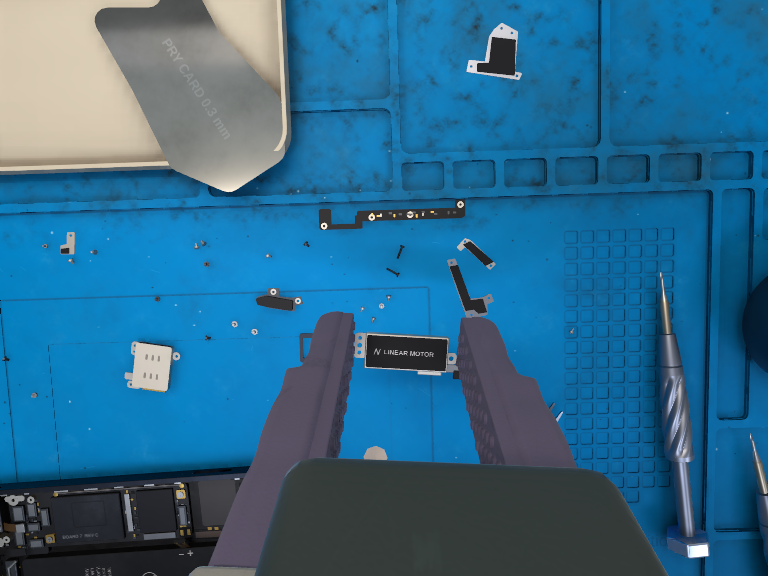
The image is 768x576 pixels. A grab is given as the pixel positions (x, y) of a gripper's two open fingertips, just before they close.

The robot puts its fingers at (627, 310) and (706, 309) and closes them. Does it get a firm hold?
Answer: No

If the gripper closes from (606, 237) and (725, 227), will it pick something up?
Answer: No

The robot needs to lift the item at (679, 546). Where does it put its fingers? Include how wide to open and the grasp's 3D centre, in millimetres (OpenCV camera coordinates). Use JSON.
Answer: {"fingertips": [[631, 413], [708, 408]], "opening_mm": 33, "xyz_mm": [122, 52, 220]}

